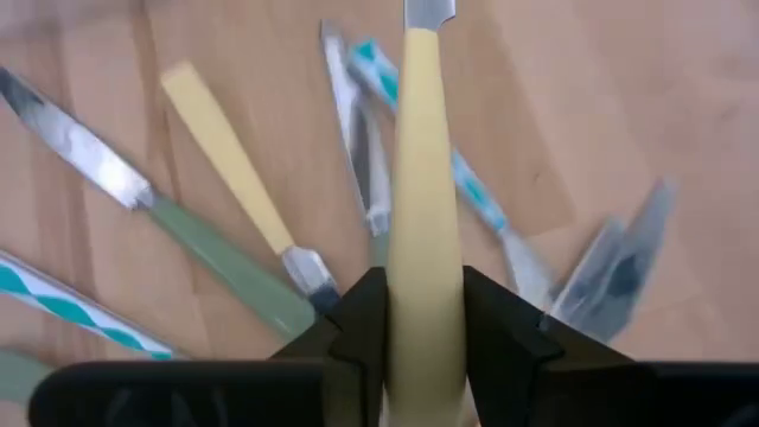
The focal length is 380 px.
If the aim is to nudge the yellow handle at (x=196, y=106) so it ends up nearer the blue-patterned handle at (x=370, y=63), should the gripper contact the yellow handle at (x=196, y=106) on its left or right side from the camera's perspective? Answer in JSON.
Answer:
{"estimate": "left"}
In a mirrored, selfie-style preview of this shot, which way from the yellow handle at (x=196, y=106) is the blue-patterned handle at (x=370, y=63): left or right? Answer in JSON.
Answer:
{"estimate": "left"}
